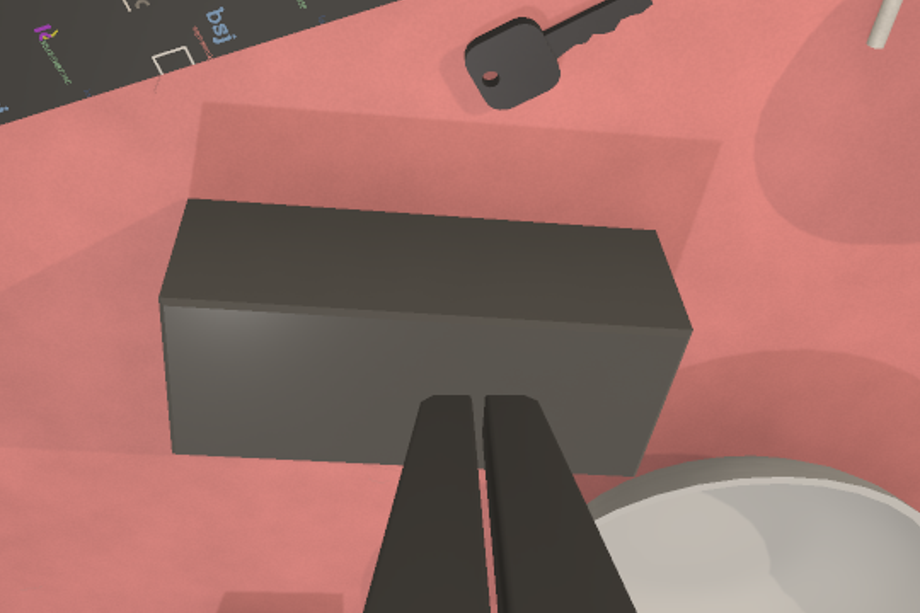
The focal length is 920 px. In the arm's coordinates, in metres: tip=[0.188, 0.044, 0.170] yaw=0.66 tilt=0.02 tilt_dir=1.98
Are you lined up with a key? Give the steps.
Key: at (539, 50)
Where the gripper would land: (440, 43)
Gap right in the picture ~ 0.021 m
Gap up in the picture ~ 0.000 m
Picture right, in the arm's axes = (cos(yaw), sin(yaw)) = (cos(0.66), sin(0.66)) = (0.790, 0.613)
Picture up, in the arm's axes = (-sin(yaw), cos(yaw)) = (-0.613, 0.790)
Move = gap right * picture right + gap up * picture up = 0.021 * (0.790, 0.613) + 0.000 * (-0.613, 0.790) = (0.017, 0.013) m
Target = tip + move = (0.188, 0.044) + (0.017, 0.013) = (0.205, 0.057) m
Length of the move = sqrt(0.017**2 + 0.013**2) = 0.021 m
Lined up (within 0.02 m)? 0.021 >= 0.02, so no
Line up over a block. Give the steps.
Block: at (409, 326)
Where the gripper would land: (440, 43)
Gap right in the picture ~ -0.007 m
Gap up in the picture ~ -0.048 m
Picture right, in the arm's axes = (cos(yaw), sin(yaw)) = (cos(0.66), sin(0.66)) = (0.790, 0.613)
Picture up, in the arm's axes = (-sin(yaw), cos(yaw)) = (-0.613, 0.790)
Move = gap right * picture right + gap up * picture up = -0.007 * (0.790, 0.613) + (-0.048) * (-0.613, 0.790) = (0.024, -0.042) m
Target = tip + move = (0.188, 0.044) + (0.024, -0.042) = (0.212, 0.002) m
Length of the move = sqrt(0.024**2 + (-0.042)**2) = 0.048 m
Lined up before moving (within 0.02 m)? 0.048 >= 0.02, so no
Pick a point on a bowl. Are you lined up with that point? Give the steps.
Bowl: at (769, 544)
Where the gripper would land: (440, 43)
Gap right in the picture ~ 0.117 m
Gap up in the picture ~ -0.186 m
Picture right, in the arm's axes = (cos(yaw), sin(yaw)) = (cos(0.66), sin(0.66)) = (0.790, 0.613)
Picture up, in the arm's axes = (-sin(yaw), cos(yaw)) = (-0.613, 0.790)
Move = gap right * picture right + gap up * picture up = 0.117 * (0.790, 0.613) + (-0.186) * (-0.613, 0.790) = (0.206, -0.075) m
Target = tip + move = (0.188, 0.044) + (0.206, -0.075) = (0.394, -0.031) m
Length of the move = sqrt(0.206**2 + (-0.075)**2) = 0.219 m
Lined up (within 0.02 m)? 0.219 >= 0.02, so no
